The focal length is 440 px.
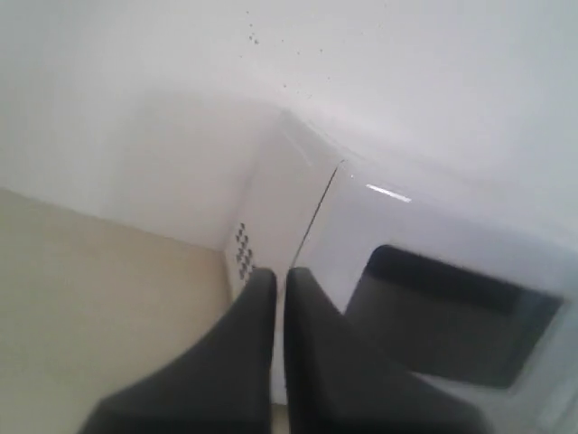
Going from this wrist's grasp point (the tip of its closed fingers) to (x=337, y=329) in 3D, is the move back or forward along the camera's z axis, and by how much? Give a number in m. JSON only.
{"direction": "back", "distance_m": 0.036}

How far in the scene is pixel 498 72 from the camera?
2.327 feet

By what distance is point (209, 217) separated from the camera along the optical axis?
2.298ft

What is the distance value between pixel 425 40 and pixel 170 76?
377mm

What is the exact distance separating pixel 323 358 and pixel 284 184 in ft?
1.445

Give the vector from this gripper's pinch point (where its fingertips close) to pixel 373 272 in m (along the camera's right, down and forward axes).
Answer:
(0.075, 0.036, 0.278)

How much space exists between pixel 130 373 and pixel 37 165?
34.8cm

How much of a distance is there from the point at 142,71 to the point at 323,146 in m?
0.308

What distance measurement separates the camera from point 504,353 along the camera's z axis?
0.462 metres

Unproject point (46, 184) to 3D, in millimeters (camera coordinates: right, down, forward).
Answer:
(-339, -17, 631)

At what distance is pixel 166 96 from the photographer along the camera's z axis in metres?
0.618

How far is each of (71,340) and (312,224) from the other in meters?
0.262

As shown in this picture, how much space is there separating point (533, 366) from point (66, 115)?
25.10 inches

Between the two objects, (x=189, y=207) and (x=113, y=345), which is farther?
(x=189, y=207)

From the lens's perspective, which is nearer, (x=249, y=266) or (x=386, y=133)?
(x=249, y=266)

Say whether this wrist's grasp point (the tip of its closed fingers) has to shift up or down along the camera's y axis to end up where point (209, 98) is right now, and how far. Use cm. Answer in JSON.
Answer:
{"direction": "up", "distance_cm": 17.2}

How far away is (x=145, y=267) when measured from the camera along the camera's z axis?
1.989ft

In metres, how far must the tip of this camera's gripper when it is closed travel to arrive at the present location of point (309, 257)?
0.263

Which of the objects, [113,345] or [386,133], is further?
[386,133]

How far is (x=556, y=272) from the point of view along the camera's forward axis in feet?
1.384

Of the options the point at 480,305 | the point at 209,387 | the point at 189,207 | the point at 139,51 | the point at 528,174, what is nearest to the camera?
the point at 209,387

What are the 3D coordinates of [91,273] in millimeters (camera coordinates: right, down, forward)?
(-240, 94, 549)

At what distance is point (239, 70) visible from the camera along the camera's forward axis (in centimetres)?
62.6

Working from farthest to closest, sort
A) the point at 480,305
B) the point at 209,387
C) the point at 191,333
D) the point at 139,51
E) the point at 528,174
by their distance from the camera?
the point at 528,174
the point at 139,51
the point at 191,333
the point at 480,305
the point at 209,387

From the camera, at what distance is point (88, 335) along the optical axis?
0.447 m

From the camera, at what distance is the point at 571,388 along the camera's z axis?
0.472 metres

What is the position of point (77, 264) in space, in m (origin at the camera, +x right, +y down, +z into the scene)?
(-0.259, 0.083, 0.554)
